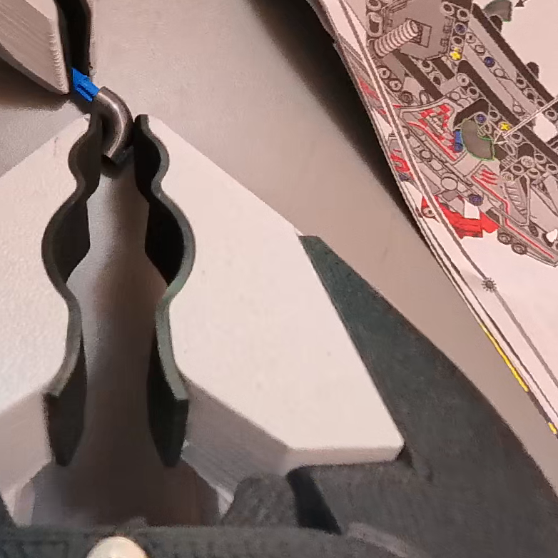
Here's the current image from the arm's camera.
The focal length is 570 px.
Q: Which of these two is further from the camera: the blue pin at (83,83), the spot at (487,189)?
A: the spot at (487,189)
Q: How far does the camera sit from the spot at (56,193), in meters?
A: roughly 0.095 m
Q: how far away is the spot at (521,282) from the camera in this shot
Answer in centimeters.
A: roughly 19.1 cm
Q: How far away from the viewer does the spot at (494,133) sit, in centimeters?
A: roughly 19.1 cm
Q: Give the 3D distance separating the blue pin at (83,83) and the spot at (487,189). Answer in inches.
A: roughly 4.8 in
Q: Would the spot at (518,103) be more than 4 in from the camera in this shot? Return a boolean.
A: true
